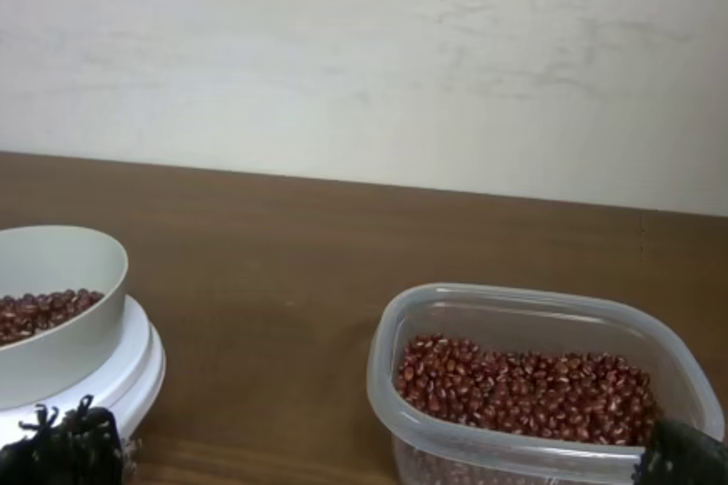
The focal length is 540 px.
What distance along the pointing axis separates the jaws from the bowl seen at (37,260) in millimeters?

Around 221 millimeters.

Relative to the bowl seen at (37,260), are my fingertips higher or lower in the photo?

Lower.

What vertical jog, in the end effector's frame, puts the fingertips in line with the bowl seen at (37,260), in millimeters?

Down: 75 millimeters.

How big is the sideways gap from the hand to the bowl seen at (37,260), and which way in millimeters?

Left: 215 millimeters.

